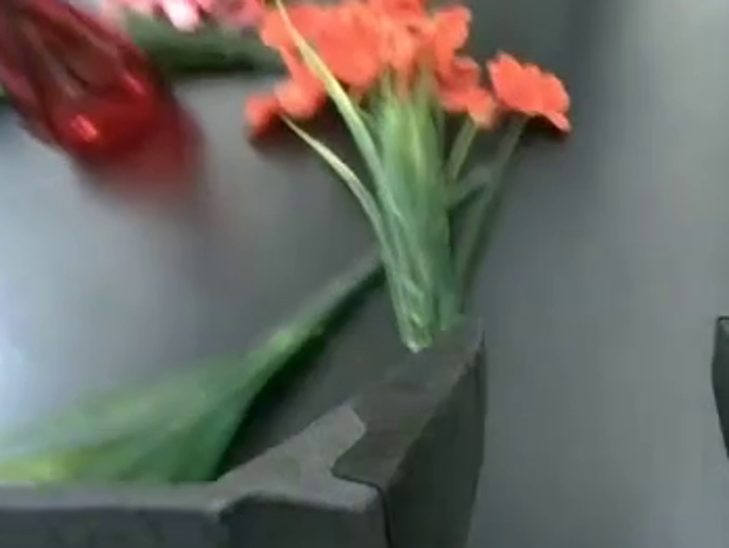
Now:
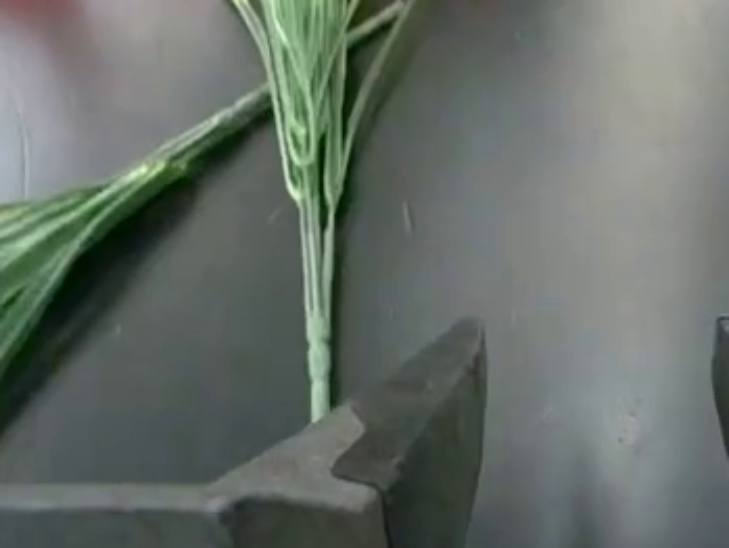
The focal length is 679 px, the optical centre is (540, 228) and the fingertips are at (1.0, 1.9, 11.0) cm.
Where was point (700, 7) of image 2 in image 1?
out of view
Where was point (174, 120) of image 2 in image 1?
[302, 289]
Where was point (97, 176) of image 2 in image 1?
[242, 344]
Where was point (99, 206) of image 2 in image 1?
[251, 372]
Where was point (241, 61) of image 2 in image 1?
[355, 233]
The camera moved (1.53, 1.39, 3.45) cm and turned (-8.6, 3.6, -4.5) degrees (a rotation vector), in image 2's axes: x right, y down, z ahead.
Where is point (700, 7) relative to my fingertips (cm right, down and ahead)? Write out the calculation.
Match in image 1: out of view, so can't triangulate
Estimated depth ≈ 27.7 cm
Right of the camera = (x − centre x) × depth / focal length = (700 − 540) × 27.7 / 679 = 6.5 cm
Down from the camera = (y − centre y) × depth / focal length = (7 − 228) × 27.7 / 679 = -9.0 cm
Offset = (right, down, depth) − fingertips = (6.5, -9.0, 27.7) − (1.0, 1.9, 11.0) = (5.5, -10.9, 16.7) cm
Between the fingers? no
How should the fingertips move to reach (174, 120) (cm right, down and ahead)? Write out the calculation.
Match in image 1: (302, 289)
Lens distortion: small
Corrected for the turn = (302, 289) rotated by (8.6, -3.6, 4.5) degrees = (253, 166)
Parallax in x = 253 − 174 = 79 px
Pixels from centre = 253 − 540 = -287 px
Depth = (focal length × move right − pixels from centre × move ahead) / parallax = (679 × 1.53 − (-287) × 3.45) / 79 = (1038.87 − (-990.15)) / 79 = 2029.02 / 79 = 25.7 cm
Right of the camera = (x − centre x) × depth / focal length = (174 − 540) × 25.7 / 679 = -13.9 cm
Down from the camera = (y − centre y) × depth / focal length = (120 − 228) × 25.7 / 679 = -4.1 cm
Offset = (right, down, depth) − fingertips = (-13.9, -4.1, 25.7) − (1.0, 1.9, 11.0) = (-14.9, -6.0, 14.7) cm
Between the fingers? no
